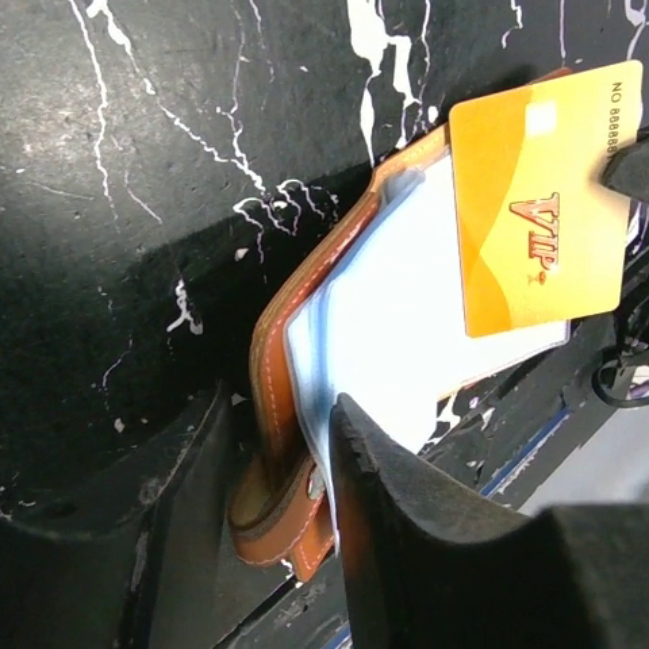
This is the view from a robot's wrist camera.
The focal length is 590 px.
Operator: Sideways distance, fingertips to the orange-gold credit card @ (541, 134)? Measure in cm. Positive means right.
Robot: +7.8
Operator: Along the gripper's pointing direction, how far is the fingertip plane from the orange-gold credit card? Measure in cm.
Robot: 7.2
